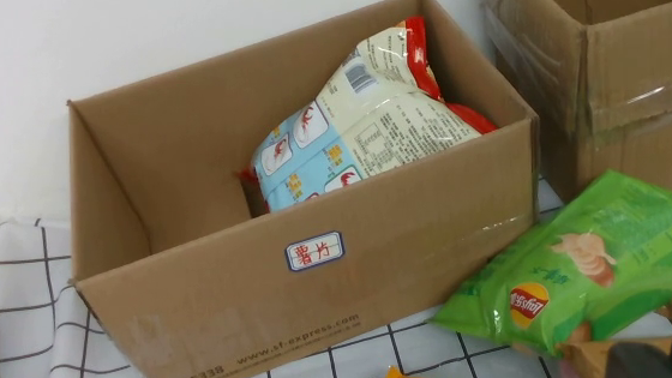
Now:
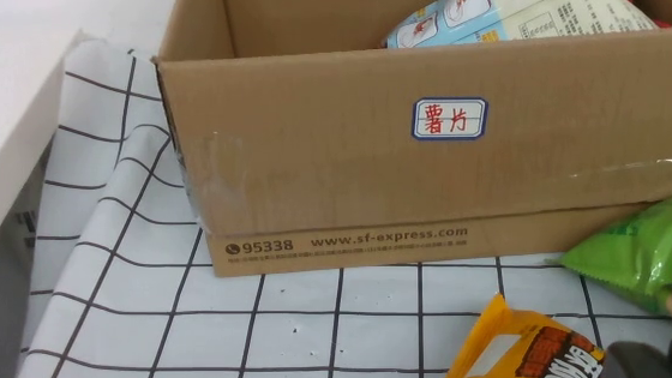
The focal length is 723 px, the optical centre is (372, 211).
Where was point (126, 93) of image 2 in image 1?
[44, 260]
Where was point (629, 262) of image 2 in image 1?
[480, 318]
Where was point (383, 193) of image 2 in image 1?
[282, 313]
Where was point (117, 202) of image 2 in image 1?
[66, 367]
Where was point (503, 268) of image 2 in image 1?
[394, 333]
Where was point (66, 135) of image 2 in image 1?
[5, 315]
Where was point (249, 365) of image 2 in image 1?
out of view
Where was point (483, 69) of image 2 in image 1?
[328, 213]
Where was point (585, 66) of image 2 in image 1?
[403, 190]
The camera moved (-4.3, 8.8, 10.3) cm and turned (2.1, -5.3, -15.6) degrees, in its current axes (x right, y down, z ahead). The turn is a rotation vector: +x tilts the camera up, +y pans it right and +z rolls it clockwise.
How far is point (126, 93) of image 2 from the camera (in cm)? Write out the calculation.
In image 1: (44, 260)
Lens distortion: small
Corrected for the turn = (44, 260) rotated by (-2.1, 5.3, 15.6) degrees = (116, 206)
Disparity in y = 206 - 93 = 113 px
Pixels from centre = 206 - 211 = -5 px
Depth = (focal length × move down - pixels from centre × move ahead) / disparity = (723 × 8.8 - (-5) × 10.3) / 113 = (6362.4 - (-51.5)) / 113 = 6413.9 / 113 = 56.8 cm
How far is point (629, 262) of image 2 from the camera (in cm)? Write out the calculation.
In image 1: (480, 318)
Lens distortion: small
Corrected for the turn = (480, 318) rotated by (-2.1, 5.3, 15.6) degrees = (512, 382)
Disparity in y = 382 - 262 = 120 px
Pixels from centre = 382 - 211 = 171 px
Depth = (focal length × move down - pixels from centre × move ahead) / disparity = (723 × 8.8 - 171 × 10.3) / 120 = (6362.4 - 1761.3) / 120 = 4601.1 / 120 = 38.3 cm
